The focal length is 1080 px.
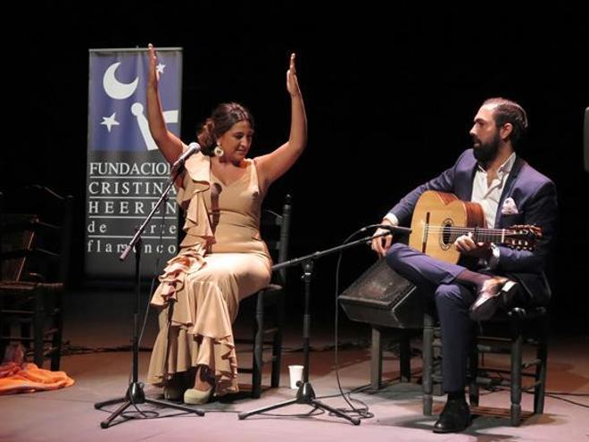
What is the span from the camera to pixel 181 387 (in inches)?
209

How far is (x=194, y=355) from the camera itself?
5.15 meters

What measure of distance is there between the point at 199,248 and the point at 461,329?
146 centimetres

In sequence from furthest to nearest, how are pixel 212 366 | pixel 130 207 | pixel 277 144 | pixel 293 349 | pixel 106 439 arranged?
pixel 277 144 > pixel 130 207 > pixel 293 349 > pixel 212 366 > pixel 106 439

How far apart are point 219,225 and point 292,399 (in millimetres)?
957

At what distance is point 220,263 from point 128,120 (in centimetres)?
359

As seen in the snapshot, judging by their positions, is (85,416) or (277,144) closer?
(85,416)

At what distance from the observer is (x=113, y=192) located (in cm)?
869

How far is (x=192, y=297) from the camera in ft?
16.9

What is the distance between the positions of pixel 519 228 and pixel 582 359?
2.49 metres

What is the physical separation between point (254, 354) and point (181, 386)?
1.29ft

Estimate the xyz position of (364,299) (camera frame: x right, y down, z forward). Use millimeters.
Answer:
(357, 401, 5504)

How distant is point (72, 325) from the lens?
8.11 m

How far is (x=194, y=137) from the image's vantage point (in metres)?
13.6

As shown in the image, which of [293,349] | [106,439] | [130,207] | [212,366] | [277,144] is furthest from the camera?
[277,144]

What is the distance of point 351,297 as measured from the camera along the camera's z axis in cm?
559

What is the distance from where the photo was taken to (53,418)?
4.80 m

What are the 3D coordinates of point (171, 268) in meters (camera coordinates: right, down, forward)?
(-0.59, 0.23, 5.23)

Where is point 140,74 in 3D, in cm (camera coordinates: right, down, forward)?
(-121, -115, 847)

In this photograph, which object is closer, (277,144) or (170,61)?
(170,61)

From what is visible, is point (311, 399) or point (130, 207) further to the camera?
point (130, 207)

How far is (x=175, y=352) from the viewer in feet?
17.1

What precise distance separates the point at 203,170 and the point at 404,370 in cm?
157
